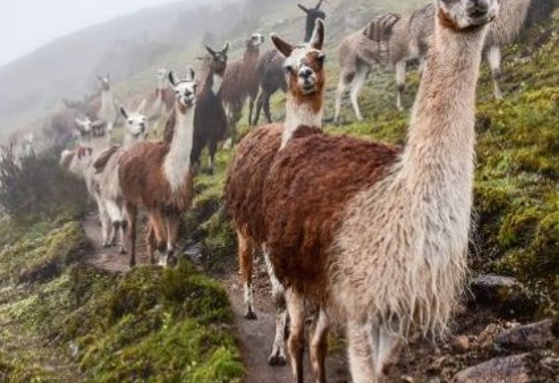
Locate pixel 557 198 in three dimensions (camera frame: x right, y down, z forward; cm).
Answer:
(257, 6, 636)

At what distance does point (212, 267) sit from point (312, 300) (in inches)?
207

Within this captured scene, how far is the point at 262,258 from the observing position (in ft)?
31.3

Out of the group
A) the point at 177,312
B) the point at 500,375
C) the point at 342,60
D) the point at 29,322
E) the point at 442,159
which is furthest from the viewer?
the point at 342,60

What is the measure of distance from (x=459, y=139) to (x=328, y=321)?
71.9 inches

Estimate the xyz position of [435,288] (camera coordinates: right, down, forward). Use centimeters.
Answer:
(90, 56, 396)

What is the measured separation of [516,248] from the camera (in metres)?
6.21

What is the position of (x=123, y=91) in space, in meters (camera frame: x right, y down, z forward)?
(-8.42, -5.39, 35.65)

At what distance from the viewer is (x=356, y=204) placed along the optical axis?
4.33 meters

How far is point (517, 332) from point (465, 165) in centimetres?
202

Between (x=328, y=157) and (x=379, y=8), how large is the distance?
82.9 ft

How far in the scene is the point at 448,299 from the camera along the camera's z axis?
4067 millimetres

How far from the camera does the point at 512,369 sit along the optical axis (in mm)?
4941

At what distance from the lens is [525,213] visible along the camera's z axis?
636 cm

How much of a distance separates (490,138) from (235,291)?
12.5ft

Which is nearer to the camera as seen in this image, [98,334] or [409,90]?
[98,334]

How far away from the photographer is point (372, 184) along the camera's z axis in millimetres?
4332

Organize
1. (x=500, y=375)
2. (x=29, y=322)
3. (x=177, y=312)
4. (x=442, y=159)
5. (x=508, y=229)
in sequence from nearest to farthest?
(x=442, y=159), (x=500, y=375), (x=508, y=229), (x=177, y=312), (x=29, y=322)

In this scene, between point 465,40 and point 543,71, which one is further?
point 543,71

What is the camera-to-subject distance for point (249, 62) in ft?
54.1

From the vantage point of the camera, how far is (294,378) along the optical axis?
5.60 metres

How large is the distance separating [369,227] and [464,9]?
1394 mm

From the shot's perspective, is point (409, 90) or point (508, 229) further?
point (409, 90)
